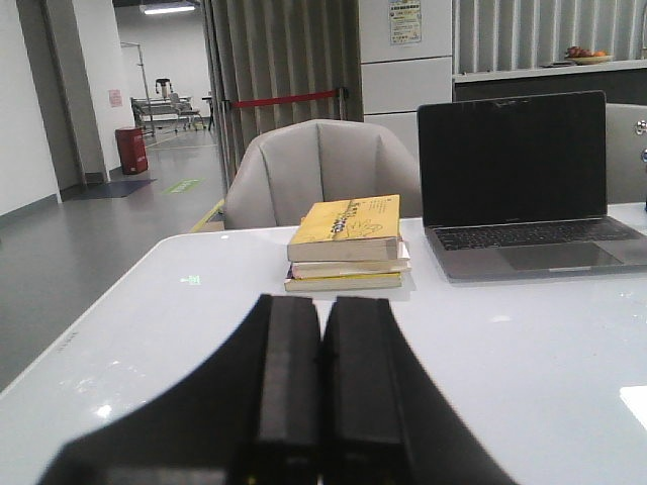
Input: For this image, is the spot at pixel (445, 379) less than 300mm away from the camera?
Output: no
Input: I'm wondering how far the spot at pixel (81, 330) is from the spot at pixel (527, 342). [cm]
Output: It comes to 51.3cm.
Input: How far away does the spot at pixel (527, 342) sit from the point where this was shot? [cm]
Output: The camera is 50.1cm from the spot at pixel (527, 342).
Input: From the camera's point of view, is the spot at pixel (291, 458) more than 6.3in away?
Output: no
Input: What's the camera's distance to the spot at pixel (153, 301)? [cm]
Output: Close to 67.6cm.
